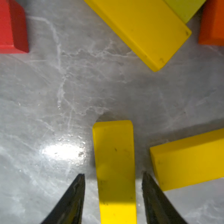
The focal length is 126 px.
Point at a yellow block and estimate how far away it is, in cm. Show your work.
Position in the image: (114, 155)
Edge pixels: (96, 173), (134, 171)
Apparent span = sqrt((134 - 96)^2 + (173 - 171)^2) = 38 px
True span: about 2.9 cm
Distance = focal length * true span / apparent span = 126 * 2.9 / 38 = 9.6 cm
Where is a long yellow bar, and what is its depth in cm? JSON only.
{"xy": [142, 32], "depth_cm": 8.0}
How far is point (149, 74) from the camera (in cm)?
9.8
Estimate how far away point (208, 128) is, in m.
0.104
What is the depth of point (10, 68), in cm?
9.8
